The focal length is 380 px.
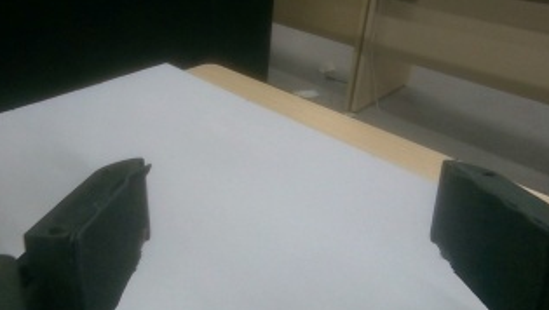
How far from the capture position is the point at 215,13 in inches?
62.38

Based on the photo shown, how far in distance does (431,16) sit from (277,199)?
144.3 centimetres

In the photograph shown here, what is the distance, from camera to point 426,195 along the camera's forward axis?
382 mm

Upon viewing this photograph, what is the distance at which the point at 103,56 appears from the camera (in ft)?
4.14

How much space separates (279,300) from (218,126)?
0.26 meters

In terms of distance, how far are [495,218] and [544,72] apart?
1.62 meters

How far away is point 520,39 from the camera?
138.2 cm

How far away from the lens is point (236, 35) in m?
1.58

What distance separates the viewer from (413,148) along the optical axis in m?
0.49

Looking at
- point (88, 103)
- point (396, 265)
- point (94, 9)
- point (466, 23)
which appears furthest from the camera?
point (466, 23)

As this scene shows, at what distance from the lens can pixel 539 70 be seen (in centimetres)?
139.2

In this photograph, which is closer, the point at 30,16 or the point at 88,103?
the point at 88,103

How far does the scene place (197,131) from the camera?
1.523 feet

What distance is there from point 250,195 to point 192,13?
52.81 inches

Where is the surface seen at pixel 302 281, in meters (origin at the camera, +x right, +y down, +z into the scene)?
(0.021, 0.096, 0.288)

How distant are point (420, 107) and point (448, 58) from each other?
51.4 cm

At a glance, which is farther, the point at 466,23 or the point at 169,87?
the point at 466,23

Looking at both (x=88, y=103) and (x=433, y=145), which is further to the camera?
(x=433, y=145)

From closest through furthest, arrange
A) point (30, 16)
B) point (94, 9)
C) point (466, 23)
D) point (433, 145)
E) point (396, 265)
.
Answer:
point (396, 265) → point (30, 16) → point (94, 9) → point (466, 23) → point (433, 145)

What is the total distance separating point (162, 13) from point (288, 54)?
1.30 m

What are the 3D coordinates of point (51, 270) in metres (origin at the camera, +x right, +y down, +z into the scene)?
(-0.038, 0.020, 0.063)

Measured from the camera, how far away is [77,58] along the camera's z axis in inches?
46.44

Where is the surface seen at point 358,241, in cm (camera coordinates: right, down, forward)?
(7.1, 7.3, 32.6)
